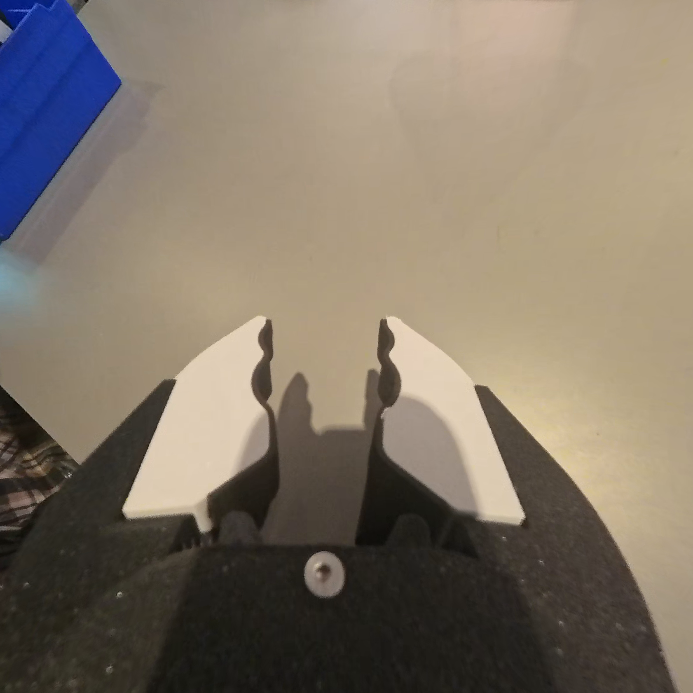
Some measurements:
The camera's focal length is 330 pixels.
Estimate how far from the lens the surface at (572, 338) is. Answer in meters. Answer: 0.219
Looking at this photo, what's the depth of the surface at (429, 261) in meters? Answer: 0.257
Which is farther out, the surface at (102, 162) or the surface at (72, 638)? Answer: surface at (102, 162)
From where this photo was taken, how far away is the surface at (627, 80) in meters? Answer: 0.265
